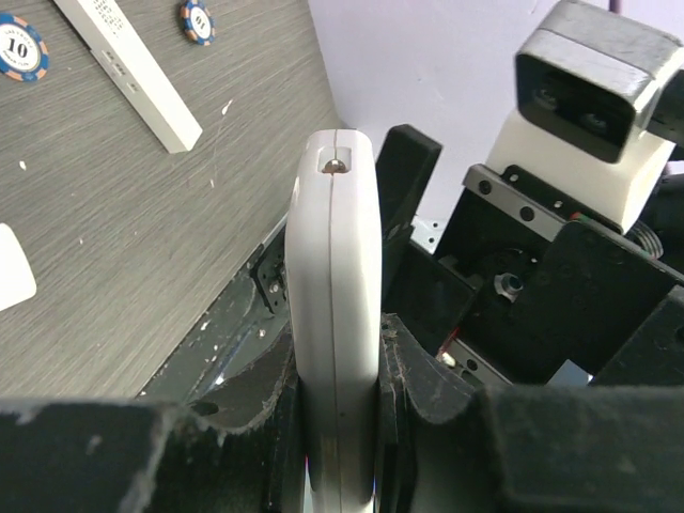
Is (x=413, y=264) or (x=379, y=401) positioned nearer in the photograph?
(x=379, y=401)

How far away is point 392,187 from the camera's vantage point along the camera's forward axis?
187 millimetres

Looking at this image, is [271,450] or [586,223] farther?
[586,223]

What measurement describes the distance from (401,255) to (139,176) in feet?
0.89

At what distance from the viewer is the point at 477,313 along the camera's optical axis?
8.24 inches

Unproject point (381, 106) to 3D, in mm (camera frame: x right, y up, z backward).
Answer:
(67, 255, -781)

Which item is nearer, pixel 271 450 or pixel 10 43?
pixel 271 450

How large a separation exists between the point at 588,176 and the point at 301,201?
12.9cm

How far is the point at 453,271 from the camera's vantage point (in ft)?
0.66

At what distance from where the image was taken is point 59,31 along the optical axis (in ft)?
1.07

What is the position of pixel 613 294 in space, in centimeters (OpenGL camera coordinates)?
(9.3, -1.3, -15.4)

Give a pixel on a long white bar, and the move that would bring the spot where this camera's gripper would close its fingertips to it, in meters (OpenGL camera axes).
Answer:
(131,75), offset (-0.161, 0.157, -0.206)

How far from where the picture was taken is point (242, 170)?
52.0 cm

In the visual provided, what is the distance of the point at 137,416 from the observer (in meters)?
0.03

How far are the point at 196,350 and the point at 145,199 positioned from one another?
0.485 feet

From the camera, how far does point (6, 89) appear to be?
29.3 centimetres

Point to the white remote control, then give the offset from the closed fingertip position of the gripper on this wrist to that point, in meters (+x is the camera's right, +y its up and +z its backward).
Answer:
[333, 267], offset (-0.003, 0.017, 0.074)

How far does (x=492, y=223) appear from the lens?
192 millimetres

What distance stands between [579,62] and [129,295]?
0.35 meters
